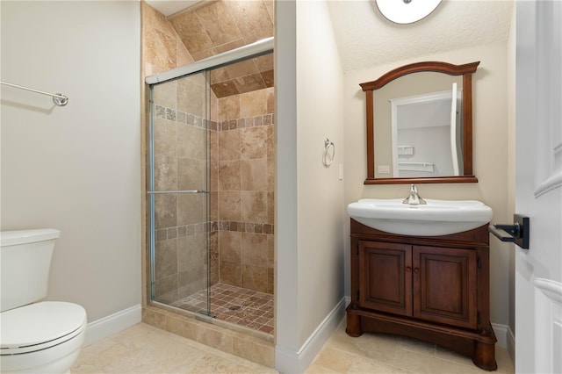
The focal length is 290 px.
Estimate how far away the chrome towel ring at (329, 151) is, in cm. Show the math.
Opposite edges: (328, 138), (325, 167)
Real size ~ 19.7 cm
Apparent size = sqrt((328 - 325)**2 + (167 - 138)**2) = 29 px
Distance from the camera = focal length * real size / apparent size = 290 * 19.7 / 29 = 197.0 cm
